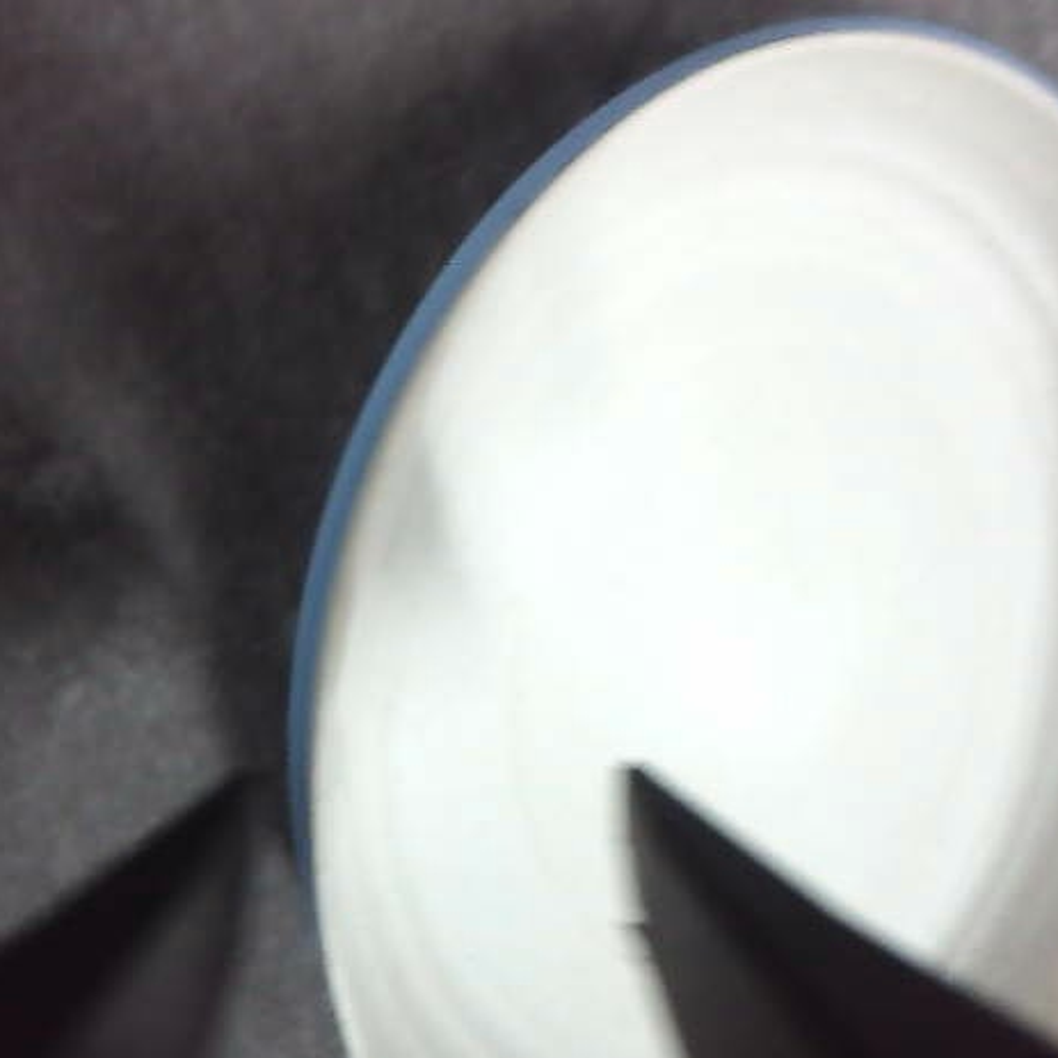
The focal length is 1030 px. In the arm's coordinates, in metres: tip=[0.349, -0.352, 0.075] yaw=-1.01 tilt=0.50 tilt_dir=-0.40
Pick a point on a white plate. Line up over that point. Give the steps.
White plate: pixel (752, 487)
Where the gripper would land: (360, 731)
Error right in the image: about 0.077 m
Error up in the image: about 0.034 m
Image right, in the arm's axes = (cos(yaw), sin(yaw)) = (cos(-1.01), sin(-1.01)) = (0.532, -0.847)
Image up, in the arm's axes = (-sin(yaw), cos(yaw)) = (0.847, 0.532)
Move = error right * image right + error up * image up = 0.077 * (0.532, -0.847) + 0.034 * (0.847, 0.532) = (0.070, -0.047) m
New position = tip + move = (0.349, -0.352) + (0.070, -0.047) = (0.419, -0.399) m
Length of the move = sqrt(0.070^2 + (-0.047)^2) = 0.084 m
Lined up before the move (within 0.02 m)? 0.084 >= 0.02, so no
